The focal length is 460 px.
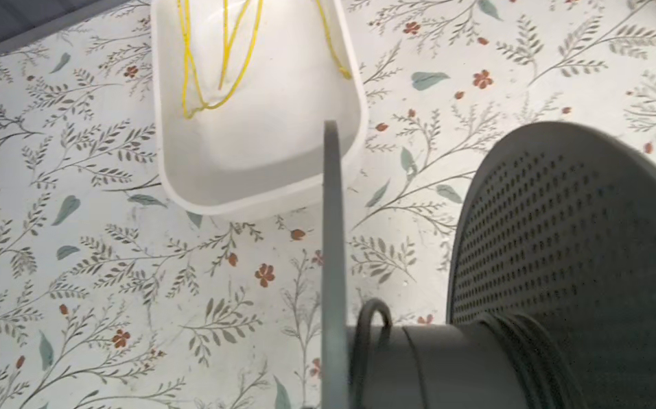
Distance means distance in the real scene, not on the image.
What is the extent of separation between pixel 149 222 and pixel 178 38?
0.161 m

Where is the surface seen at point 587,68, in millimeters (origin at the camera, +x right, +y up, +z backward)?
(210, 104, -366)

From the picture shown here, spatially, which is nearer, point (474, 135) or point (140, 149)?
point (474, 135)

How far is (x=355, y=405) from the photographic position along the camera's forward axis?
103 millimetres

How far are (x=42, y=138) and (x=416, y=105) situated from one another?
0.374m

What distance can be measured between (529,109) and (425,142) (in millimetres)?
86

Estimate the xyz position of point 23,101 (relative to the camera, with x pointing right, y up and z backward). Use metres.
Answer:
(-0.325, 0.105, -0.490)

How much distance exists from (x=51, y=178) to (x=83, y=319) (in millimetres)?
140

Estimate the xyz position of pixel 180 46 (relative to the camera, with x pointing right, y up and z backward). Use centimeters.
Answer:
(-13.7, 13.9, -42.3)

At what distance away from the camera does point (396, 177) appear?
37.3cm

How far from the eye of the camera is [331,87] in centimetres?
40.8

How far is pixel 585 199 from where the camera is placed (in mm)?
118

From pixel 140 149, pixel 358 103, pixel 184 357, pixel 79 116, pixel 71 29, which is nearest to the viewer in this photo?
pixel 358 103

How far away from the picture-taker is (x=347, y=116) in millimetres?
391

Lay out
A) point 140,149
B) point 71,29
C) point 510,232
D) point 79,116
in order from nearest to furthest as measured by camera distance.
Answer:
point 510,232 < point 140,149 < point 79,116 < point 71,29

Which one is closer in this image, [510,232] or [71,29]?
[510,232]

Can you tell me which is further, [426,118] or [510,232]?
[426,118]

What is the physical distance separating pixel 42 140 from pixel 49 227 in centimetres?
9.3

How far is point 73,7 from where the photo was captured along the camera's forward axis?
1.793 ft

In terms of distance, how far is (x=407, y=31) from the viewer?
414mm

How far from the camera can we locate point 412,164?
37.4 centimetres

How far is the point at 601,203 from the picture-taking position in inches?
4.38

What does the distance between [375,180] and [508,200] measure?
0.715 ft
